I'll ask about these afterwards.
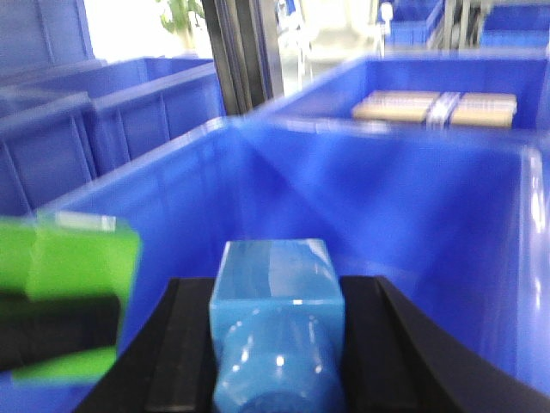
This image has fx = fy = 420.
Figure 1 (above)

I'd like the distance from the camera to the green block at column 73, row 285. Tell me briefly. 16.5 centimetres or so.
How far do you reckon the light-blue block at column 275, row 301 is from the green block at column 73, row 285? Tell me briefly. Roughly 10.8 centimetres.
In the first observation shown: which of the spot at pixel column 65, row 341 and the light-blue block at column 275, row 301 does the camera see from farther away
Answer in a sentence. The spot at pixel column 65, row 341 is more distant.
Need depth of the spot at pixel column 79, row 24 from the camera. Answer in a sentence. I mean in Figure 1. The spot at pixel column 79, row 24 sits about 109.9 centimetres away.
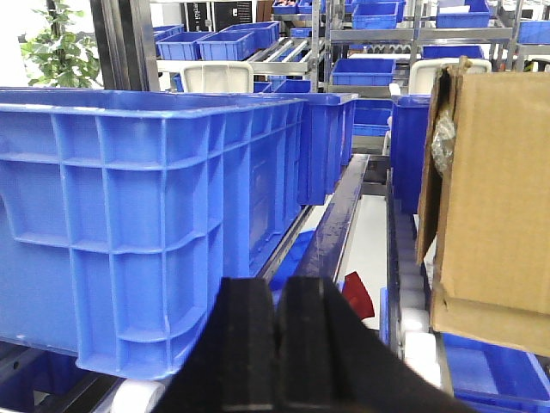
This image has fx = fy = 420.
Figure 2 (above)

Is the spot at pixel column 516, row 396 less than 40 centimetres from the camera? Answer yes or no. no
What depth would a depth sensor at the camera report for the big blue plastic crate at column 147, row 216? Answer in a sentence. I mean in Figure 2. That's 23.4 centimetres.
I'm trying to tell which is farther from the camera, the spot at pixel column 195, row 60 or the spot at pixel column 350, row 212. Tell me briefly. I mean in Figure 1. Farther: the spot at pixel column 195, row 60
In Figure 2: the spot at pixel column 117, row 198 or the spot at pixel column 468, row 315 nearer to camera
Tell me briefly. Closer: the spot at pixel column 117, row 198
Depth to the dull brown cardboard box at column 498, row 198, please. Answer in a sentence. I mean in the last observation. The dull brown cardboard box at column 498, row 198 sits about 28.0 centimetres away.
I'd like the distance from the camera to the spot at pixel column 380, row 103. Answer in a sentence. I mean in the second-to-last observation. It's roughly 79.8 centimetres from the lens.
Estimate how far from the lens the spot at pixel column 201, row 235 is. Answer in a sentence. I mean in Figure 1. That's 46.3 centimetres.
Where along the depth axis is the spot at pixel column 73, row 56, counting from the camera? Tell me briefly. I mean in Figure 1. Estimated at 110.4 centimetres.
